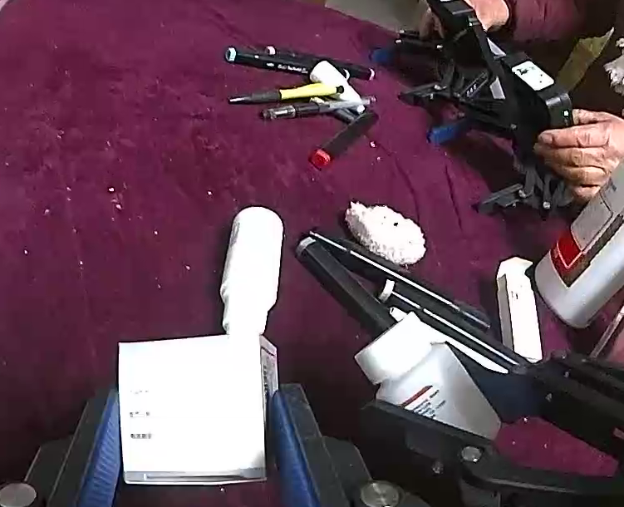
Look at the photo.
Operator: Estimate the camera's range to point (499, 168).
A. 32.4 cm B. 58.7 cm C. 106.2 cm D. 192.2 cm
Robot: B. 58.7 cm
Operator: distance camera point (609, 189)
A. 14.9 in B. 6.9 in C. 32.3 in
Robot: A. 14.9 in
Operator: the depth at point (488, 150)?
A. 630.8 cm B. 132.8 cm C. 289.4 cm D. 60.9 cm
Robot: D. 60.9 cm
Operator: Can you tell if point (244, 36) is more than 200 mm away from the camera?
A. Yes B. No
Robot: A. Yes
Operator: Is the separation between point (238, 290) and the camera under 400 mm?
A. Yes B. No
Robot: A. Yes
